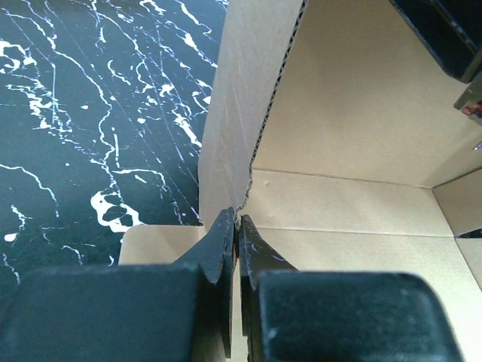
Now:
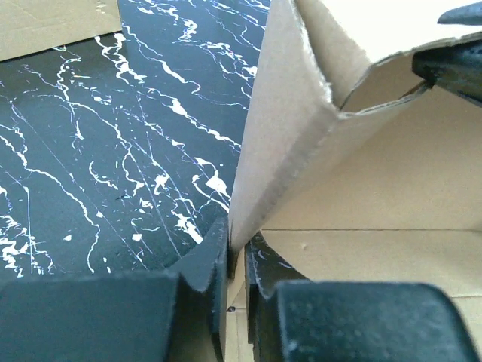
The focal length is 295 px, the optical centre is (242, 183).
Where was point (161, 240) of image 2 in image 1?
[160, 128]
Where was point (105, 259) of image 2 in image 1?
[113, 128]
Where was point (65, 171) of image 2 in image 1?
[87, 61]
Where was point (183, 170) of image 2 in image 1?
[186, 86]
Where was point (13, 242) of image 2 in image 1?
[40, 99]
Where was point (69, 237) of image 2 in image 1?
[86, 106]
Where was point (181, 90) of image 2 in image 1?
[194, 29]
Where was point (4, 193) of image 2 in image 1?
[33, 63]
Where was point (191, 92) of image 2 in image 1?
[202, 32]
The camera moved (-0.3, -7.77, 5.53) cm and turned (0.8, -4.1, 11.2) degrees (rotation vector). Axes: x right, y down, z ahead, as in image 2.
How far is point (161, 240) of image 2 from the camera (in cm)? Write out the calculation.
Match in image 1: (160, 128)
Lens distortion: small
Corrected for the turn = (160, 128) rotated by (-0.8, 4.1, -11.2) degrees = (174, 148)
Shift in y = 148 - 240 = -92 px
Pixels from centre = 148 - 183 = -35 px
Depth = (focal length × move down - pixels from centre × move ahead) / shift = (295 × (-7.77) - (-35) × 5.53) / (-92) = (-2292.15 - (-193.55)) / (-92) = -2098.6 / (-92) = 22.8 cm
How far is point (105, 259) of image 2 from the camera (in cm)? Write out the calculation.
Match in image 1: (113, 128)
Lens distortion: small
Corrected for the turn = (113, 128) rotated by (-0.8, 4.1, -11.2) degrees = (130, 157)
Shift in y = 157 - 259 = -102 px
Pixels from centre = 157 - 183 = -26 px
Depth = (focal length × move down - pixels from centre × move ahead) / shift = (295 × (-7.77) - (-26) × 5.53) / (-102) = (-2292.15 - (-143.78)) / (-102) = -2148.37 / (-102) = 21.1 cm
